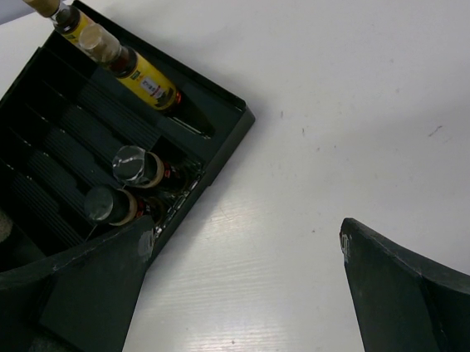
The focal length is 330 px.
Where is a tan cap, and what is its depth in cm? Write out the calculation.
Position in the image: (98, 42)
Opposite edges: (89, 55), (108, 32)
Apparent span = √((108 - 89)² + (55 - 32)²) = 30 px
Actual span ≈ 2.8 cm
Distance from the camera = focal length × actual span / apparent span = 330 × 2.8 / 30 = 30.8 cm
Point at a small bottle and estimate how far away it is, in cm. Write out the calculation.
Position in the image: (137, 167)
Opposite edges: (143, 187), (156, 156)
Apparent span = √((156 - 143)² + (187 - 156)²) = 34 px
Actual span ≈ 3.6 cm
Distance from the camera = focal length × actual span / apparent span = 330 × 3.6 / 34 = 34.9 cm
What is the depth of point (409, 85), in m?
0.387
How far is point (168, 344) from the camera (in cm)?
40.3
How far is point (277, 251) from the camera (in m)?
0.391
